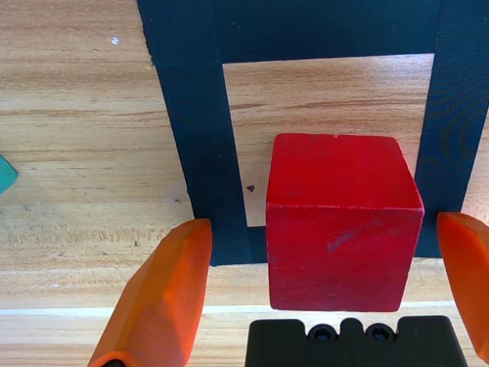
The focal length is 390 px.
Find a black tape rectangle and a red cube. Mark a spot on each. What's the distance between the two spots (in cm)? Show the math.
Black tape rectangle: at (328, 19), depth ≈ 10.6 cm
Red cube: at (339, 221), depth ≈ 9.5 cm
Offset across the image ≈ 5.6 cm
Depth offset = 10.6 − 9.5 = 1.1 cm
Total distance = √(offset across the image² + depth offset²) = √(5.6² + 1.1²) = 5.7 cm
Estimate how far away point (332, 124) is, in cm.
12.5
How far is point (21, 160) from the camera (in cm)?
13.3
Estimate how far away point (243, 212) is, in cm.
14.6
